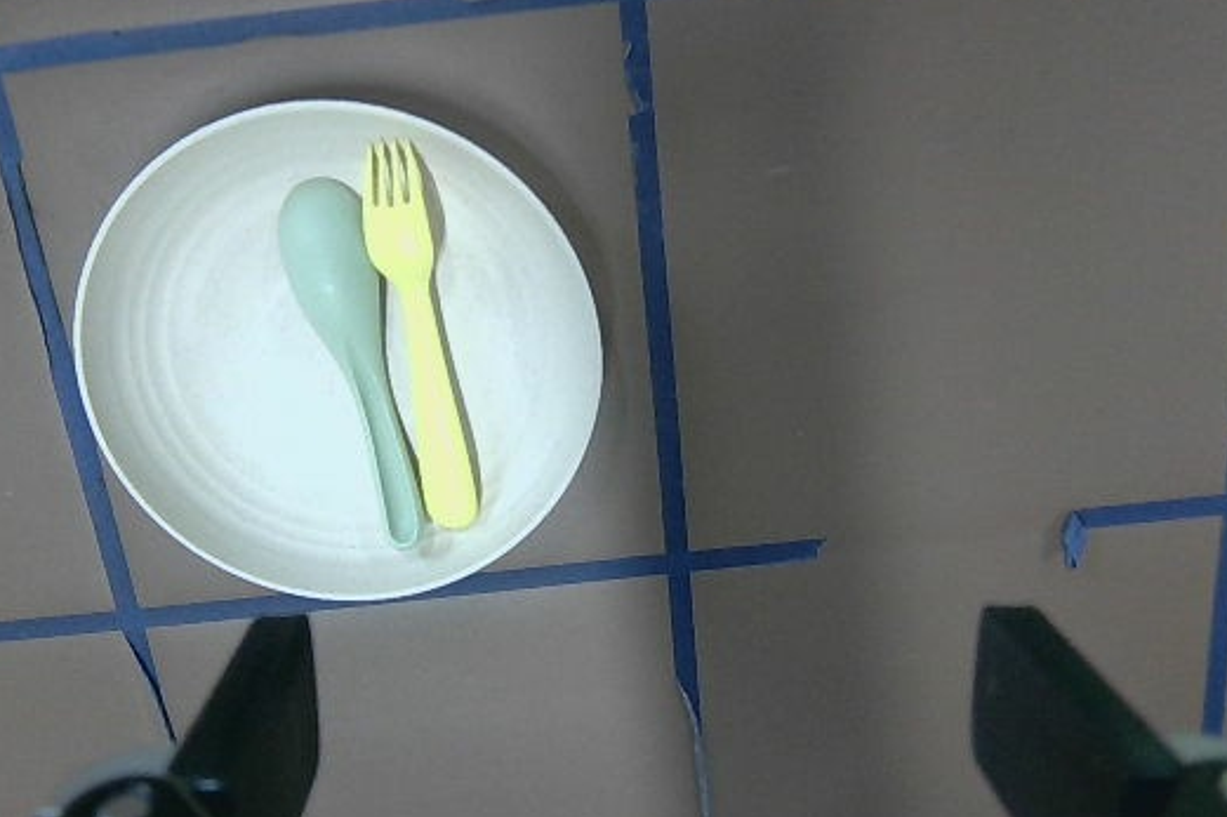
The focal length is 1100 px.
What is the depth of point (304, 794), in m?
0.139
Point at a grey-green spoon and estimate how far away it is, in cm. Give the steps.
Pixel: (337, 286)
Endpoints: (308, 182), (399, 545)
Size in pixels = √((399 - 308)² + (545 - 182)²) = 374 px
True size ≈ 15.0 cm
Distance from the camera = focal length · true size / size in pixels = 1100 · 15.0 / 374 = 44.1 cm
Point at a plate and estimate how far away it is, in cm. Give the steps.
Pixel: (217, 401)
Endpoints: (76, 350), (599, 350)
Size in pixels = 599 - 76 = 523 px
True size ≈ 19.8 cm
Distance from the camera = focal length · true size / size in pixels = 1100 · 19.8 / 523 = 41.6 cm
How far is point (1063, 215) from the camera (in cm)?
42.8
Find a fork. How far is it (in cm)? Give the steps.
Pixel: (394, 213)
Endpoints: (383, 141), (449, 529)
Size in pixels = √((449 - 383)² + (529 - 141)²) = 394 px
True size ≈ 15.5 cm
Distance from the camera = focal length · true size / size in pixels = 1100 · 15.5 / 394 = 43.3 cm
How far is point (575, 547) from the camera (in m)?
0.472
